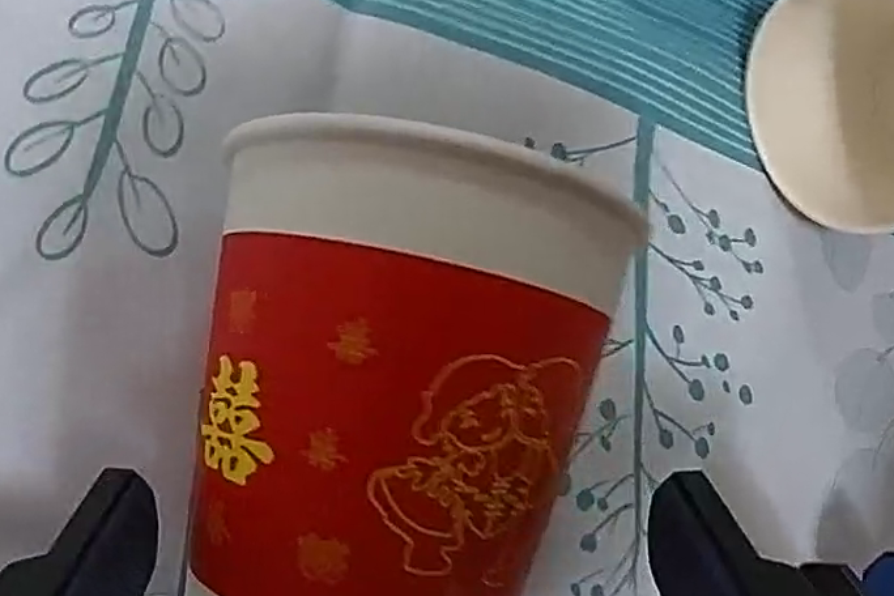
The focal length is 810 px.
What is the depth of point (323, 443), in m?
0.100
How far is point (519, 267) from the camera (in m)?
0.101
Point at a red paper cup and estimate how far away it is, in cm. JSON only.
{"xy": [414, 289], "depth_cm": 9.9}
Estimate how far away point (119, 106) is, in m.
0.150
